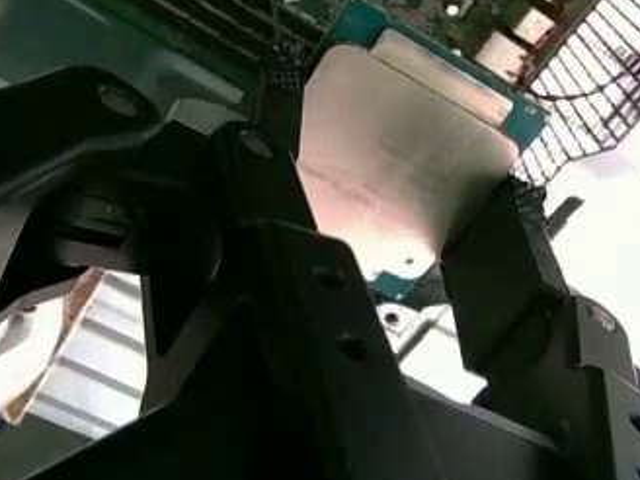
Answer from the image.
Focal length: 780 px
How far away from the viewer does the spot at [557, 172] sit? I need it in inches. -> 10.4 in.
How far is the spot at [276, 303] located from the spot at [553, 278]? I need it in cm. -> 6.3 cm.
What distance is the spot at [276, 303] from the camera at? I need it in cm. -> 8.1 cm.
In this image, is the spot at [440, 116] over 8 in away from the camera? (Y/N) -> N.
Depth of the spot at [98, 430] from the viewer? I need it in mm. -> 559 mm.
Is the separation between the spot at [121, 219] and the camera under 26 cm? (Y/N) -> Y.
